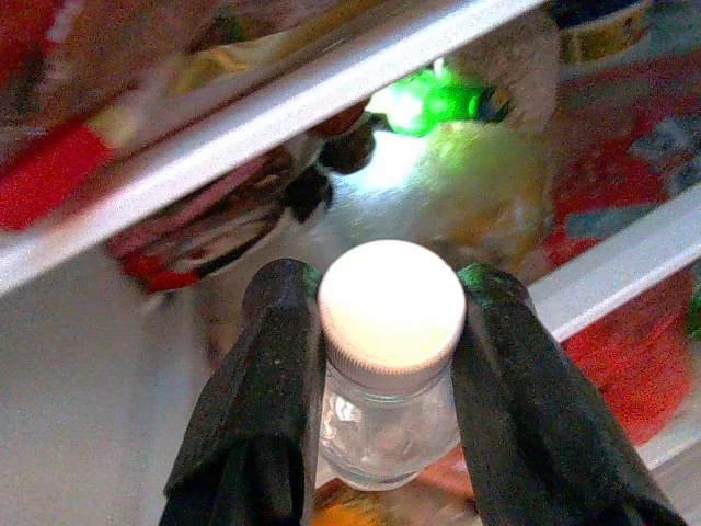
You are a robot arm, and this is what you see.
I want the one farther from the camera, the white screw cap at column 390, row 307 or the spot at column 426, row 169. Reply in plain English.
The spot at column 426, row 169 is further away.
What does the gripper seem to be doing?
It seems to be gripping a clear bottle in front of some cluttered shelves, perhaps to pick it up or put it away.
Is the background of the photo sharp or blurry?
The background is blurry and grainy.
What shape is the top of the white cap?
The top of the cap is round.
